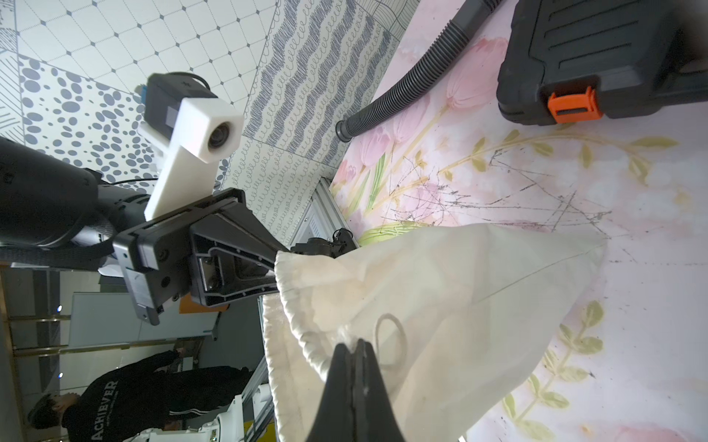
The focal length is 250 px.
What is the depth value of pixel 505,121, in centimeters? 35.1
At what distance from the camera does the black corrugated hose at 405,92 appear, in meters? 0.473
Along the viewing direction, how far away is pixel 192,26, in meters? 0.462
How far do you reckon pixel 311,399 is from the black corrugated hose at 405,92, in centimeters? 47.7
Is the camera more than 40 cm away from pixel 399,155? yep
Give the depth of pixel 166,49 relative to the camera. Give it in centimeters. 46.6
